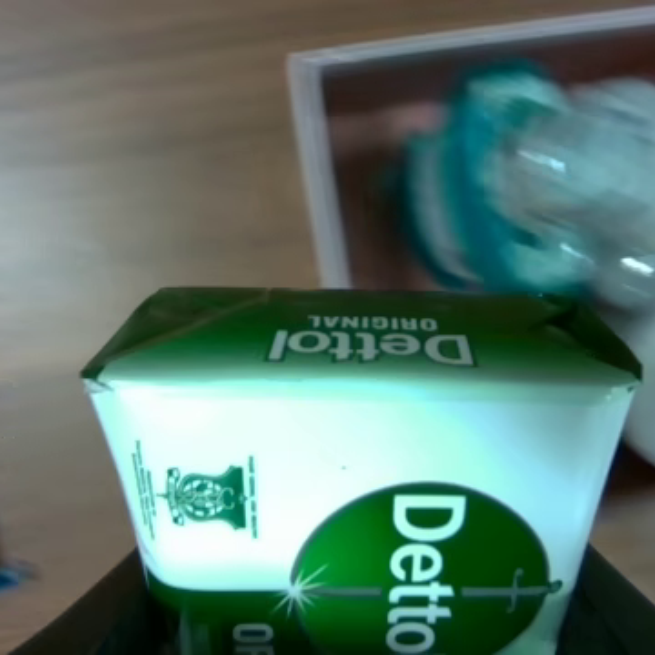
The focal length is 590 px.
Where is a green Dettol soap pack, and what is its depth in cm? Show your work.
Location: (368, 477)
Edges: (117, 471), (606, 471)
Size in the image = 606 - 117 = 489 px
True size ≈ 5.0 cm
Depth = focal length × true size / size in the image = 590 × 5.0 / 489 = 6.0 cm
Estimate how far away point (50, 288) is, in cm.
29.2
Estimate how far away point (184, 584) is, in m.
0.065
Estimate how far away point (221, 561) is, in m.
0.063
